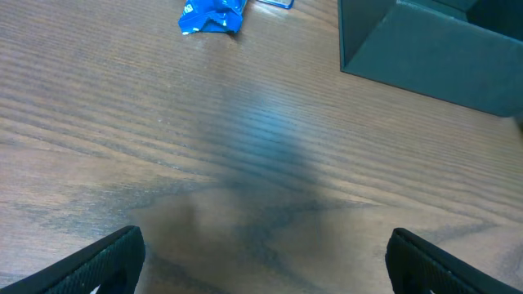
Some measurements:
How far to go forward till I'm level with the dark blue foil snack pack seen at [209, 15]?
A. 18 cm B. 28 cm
A

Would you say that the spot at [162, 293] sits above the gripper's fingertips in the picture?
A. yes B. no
B

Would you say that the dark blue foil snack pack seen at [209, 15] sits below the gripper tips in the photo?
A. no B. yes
A

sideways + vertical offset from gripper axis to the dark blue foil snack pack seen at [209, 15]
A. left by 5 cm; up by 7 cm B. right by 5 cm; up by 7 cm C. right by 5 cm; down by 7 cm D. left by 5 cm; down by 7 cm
A

